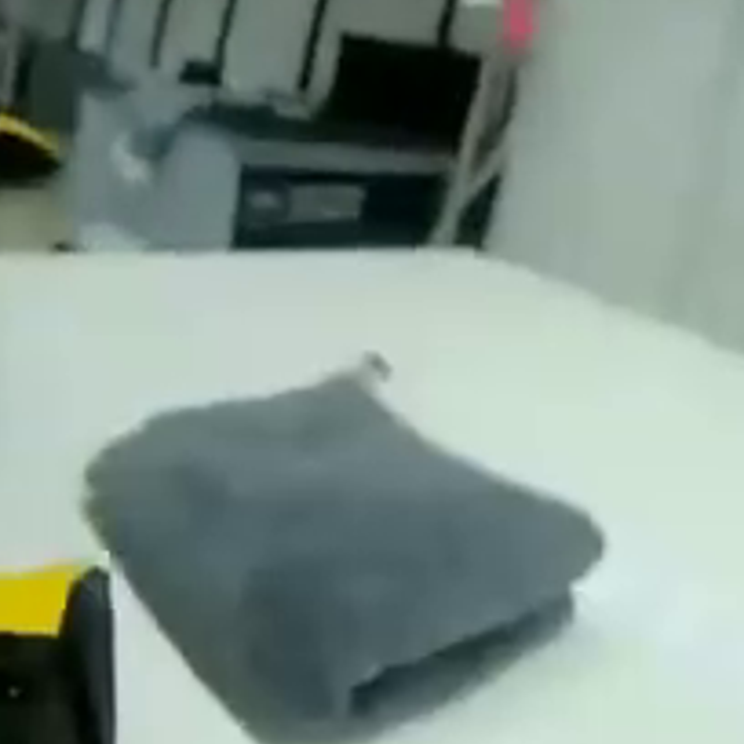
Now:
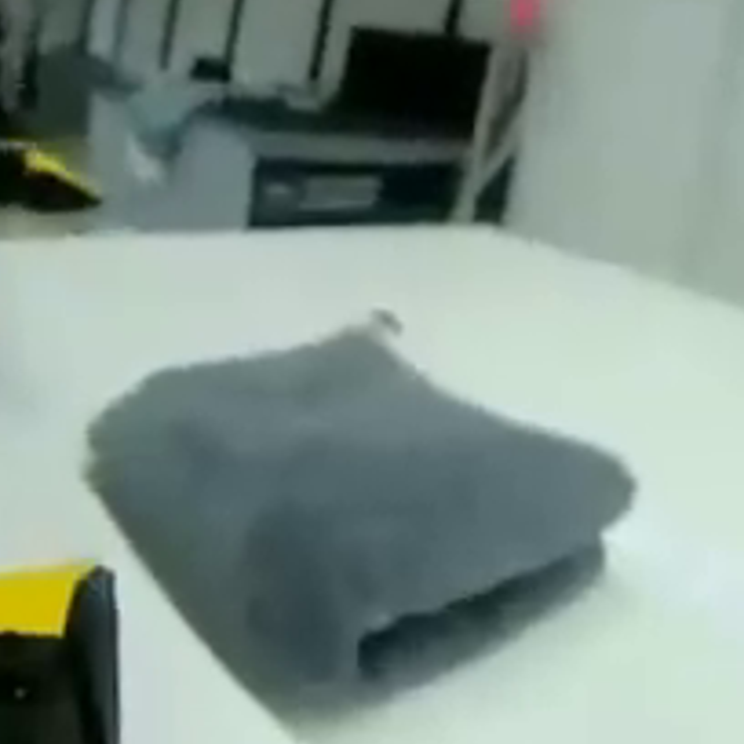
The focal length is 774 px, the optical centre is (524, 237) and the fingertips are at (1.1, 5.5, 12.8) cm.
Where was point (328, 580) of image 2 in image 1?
[322, 625]
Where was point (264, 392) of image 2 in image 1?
[262, 434]
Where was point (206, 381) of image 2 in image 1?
[206, 422]
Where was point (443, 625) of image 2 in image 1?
[427, 671]
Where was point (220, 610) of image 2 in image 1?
[219, 651]
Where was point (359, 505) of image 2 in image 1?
[352, 552]
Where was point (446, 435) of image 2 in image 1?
[434, 485]
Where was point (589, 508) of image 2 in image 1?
[560, 562]
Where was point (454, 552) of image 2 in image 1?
[439, 600]
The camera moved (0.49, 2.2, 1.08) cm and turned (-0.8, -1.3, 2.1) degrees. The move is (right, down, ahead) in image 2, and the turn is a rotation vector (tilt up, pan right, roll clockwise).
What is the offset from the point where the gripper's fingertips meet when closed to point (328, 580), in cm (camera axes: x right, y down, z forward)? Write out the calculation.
Same point in image 1: (322, 625)
Lens distortion: too large to triangulate
Estimated depth ≈ 21.8 cm
Right of the camera ≈ -6.1 cm
Down from the camera ≈ 10.7 cm
Offset = (right, down, depth) - fingertips = (-6.1, 10.7, 21.8) - (1.1, 5.5, 12.8) = (-7.2, 5.2, 9.0) cm
Between the fingers? no
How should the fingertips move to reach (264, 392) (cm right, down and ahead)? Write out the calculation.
Same point in image 1: (262, 434)
Lens distortion: too large to triangulate
Estimated depth ≈ 33.2 cm
Right of the camera ≈ -11.8 cm
Down from the camera ≈ 7.0 cm
Offset = (right, down, depth) - fingertips = (-11.8, 7.0, 33.2) - (1.1, 5.5, 12.8) = (-12.9, 1.5, 20.4) cm
Between the fingers? no
